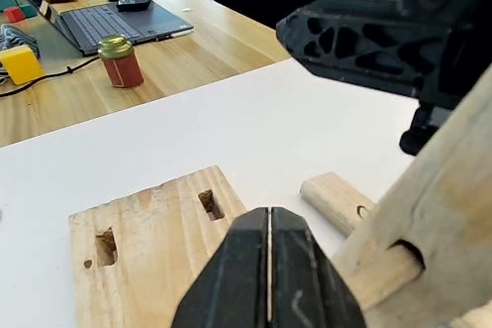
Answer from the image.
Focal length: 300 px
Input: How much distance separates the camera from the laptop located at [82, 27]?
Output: approx. 67.4 cm
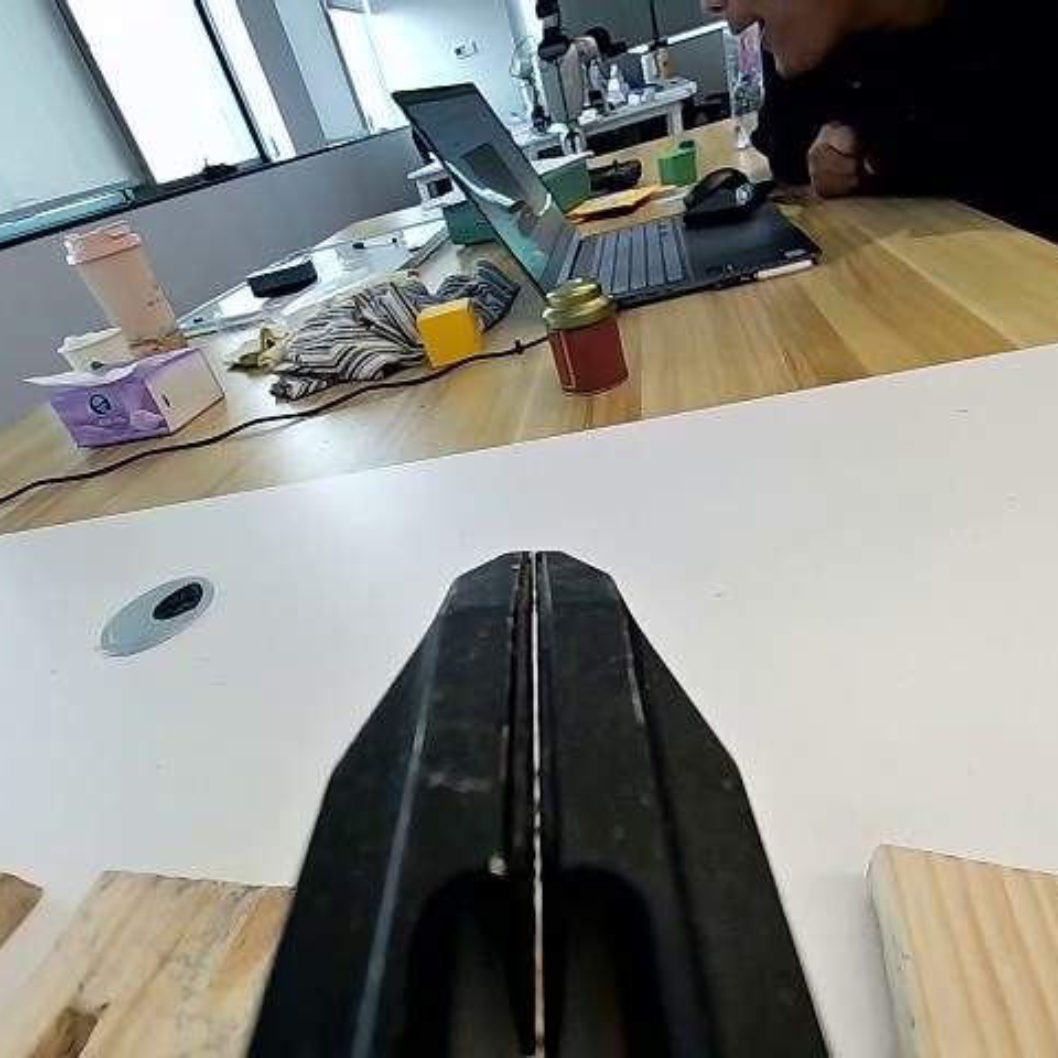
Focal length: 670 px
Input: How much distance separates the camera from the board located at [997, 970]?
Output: approx. 12.9 cm
